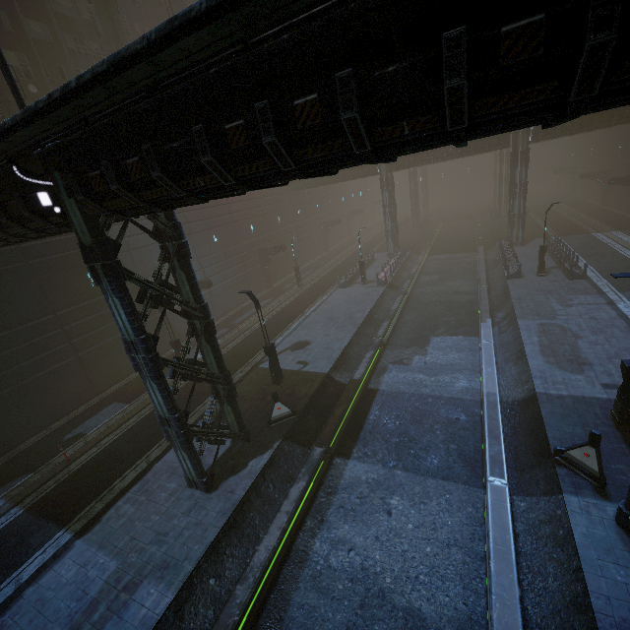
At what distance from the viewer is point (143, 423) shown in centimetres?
1700

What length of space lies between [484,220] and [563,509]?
5795cm

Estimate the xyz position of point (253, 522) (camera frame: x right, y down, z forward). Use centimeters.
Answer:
(-222, 747, 1135)

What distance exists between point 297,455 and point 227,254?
910 inches

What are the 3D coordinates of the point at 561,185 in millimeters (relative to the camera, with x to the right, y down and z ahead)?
(54552, -28637, 69688)

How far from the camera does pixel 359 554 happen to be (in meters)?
10.1

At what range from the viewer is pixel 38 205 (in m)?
8.33

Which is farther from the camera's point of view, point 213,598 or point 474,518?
point 474,518

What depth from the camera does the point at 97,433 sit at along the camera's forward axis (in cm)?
1698

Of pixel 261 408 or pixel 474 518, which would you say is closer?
pixel 474 518

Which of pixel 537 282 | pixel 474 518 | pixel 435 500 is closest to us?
pixel 474 518

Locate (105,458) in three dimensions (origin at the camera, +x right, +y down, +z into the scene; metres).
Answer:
(-9.95, 6.81, 14.98)

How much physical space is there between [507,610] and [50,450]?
20339mm

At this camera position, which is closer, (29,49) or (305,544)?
(305,544)

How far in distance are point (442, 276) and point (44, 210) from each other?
3265 centimetres

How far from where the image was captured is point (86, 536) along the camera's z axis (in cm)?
1126

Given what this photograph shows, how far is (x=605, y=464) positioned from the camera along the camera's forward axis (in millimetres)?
10180

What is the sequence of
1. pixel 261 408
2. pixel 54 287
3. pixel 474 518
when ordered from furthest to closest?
pixel 54 287 > pixel 261 408 > pixel 474 518

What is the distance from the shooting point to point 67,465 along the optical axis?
15047mm

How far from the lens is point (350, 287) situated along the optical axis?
105ft

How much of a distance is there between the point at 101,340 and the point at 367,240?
144 feet

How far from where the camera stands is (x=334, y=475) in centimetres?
1298

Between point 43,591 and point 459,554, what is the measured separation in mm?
12859
